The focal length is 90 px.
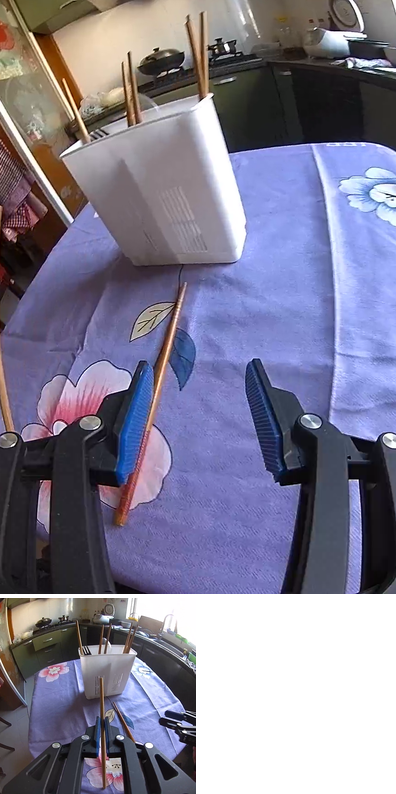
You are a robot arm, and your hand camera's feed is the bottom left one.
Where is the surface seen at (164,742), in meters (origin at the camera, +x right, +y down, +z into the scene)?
(0.203, 0.145, 0.205)

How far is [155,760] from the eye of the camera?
1.79 inches

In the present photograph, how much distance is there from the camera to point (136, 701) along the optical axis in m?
0.306

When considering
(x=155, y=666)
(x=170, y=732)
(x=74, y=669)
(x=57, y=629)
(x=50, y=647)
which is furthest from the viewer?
(x=50, y=647)

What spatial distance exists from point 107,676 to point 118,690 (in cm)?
8.1

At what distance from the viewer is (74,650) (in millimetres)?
1667

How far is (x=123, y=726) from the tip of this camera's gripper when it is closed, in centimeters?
14.6

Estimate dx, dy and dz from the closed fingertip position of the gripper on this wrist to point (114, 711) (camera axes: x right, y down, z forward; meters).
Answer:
(0.045, 0.011, 0.151)

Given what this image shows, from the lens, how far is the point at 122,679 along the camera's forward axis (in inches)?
10.38

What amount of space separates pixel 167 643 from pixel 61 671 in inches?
47.72

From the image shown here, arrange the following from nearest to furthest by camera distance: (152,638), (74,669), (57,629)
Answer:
(74,669)
(152,638)
(57,629)

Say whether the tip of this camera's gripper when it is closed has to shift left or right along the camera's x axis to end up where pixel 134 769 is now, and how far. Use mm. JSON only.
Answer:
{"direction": "right", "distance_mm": 18}

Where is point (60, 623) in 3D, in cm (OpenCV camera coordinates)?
(-74.0, -139.9, 127.4)

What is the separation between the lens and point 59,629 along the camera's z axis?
3.763 feet

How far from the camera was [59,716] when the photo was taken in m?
0.262

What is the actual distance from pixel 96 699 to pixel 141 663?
382mm

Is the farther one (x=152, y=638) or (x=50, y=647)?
(x=50, y=647)

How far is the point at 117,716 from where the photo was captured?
0.880 ft

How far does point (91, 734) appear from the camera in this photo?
8.8 cm

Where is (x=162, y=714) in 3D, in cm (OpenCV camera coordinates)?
(23.2, 6.5, 26.9)

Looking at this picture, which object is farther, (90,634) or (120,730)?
(90,634)

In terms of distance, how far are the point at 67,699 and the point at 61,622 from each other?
6.072 feet

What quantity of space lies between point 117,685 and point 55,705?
8.40 inches

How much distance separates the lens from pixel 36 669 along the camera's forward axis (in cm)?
143.2

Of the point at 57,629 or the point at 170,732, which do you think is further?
the point at 57,629

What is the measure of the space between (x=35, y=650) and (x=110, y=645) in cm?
145.9

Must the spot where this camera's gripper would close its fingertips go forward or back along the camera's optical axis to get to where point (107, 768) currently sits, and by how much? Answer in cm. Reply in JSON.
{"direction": "forward", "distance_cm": 4.3}
